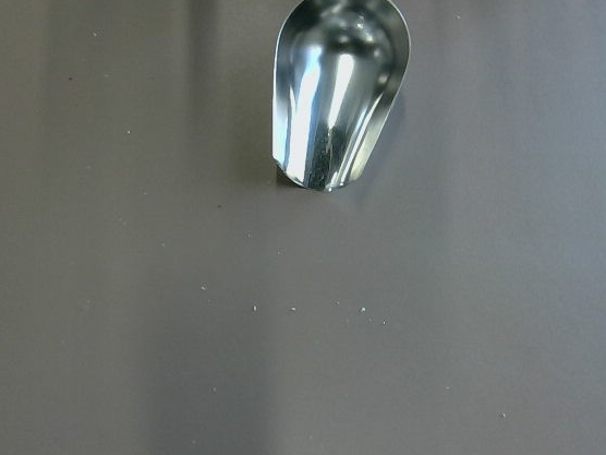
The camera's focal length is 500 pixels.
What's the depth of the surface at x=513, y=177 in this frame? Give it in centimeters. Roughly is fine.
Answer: 38
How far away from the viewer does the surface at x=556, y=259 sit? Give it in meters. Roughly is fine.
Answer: 0.38
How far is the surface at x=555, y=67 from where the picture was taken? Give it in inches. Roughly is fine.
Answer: 16
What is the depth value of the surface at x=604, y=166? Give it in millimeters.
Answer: 384
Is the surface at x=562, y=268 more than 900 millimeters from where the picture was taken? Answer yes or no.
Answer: no
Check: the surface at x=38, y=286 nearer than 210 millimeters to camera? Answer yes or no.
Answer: no
